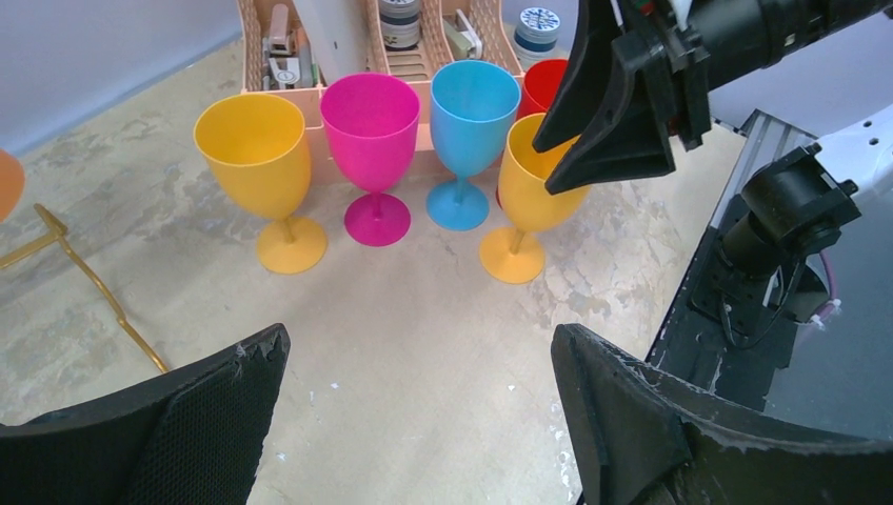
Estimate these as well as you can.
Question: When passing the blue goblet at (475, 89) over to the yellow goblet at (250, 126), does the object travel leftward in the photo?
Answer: yes

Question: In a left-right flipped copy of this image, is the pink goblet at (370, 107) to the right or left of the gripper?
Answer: right

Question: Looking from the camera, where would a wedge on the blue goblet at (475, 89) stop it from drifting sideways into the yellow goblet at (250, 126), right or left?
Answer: left

